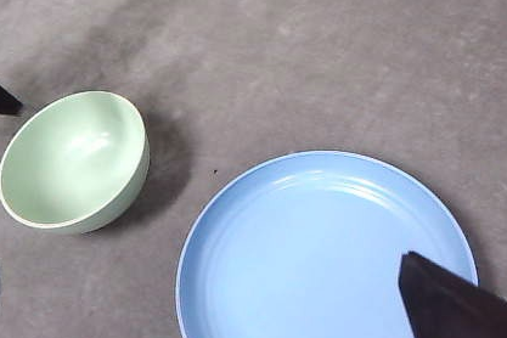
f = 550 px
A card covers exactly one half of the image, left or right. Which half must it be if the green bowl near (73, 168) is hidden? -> left
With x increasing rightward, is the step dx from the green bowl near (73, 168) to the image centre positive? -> yes
